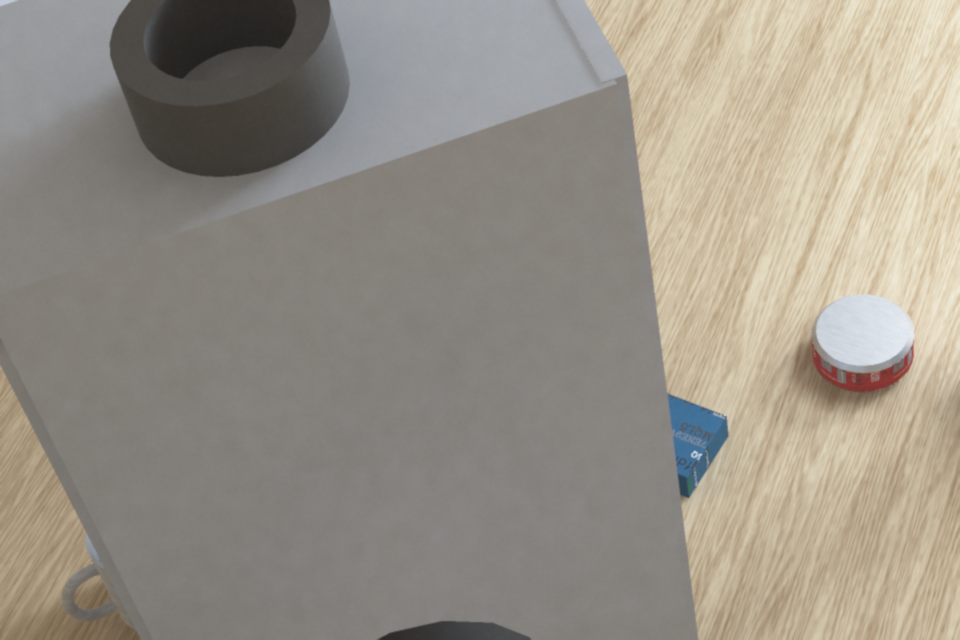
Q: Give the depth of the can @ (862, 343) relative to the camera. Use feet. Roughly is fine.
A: The can @ (862, 343) sits about 6 ft away.
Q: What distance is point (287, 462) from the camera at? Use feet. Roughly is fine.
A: Around 4 ft.
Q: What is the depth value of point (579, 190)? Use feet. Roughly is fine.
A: It's roughly 3 ft from the lens.
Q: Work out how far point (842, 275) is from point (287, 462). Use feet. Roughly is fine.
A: Roughly 3 ft.
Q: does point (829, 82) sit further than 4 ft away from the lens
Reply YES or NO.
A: YES
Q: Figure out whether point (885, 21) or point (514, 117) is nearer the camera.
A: Point (514, 117) is closer.
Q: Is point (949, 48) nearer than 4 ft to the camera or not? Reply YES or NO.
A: NO
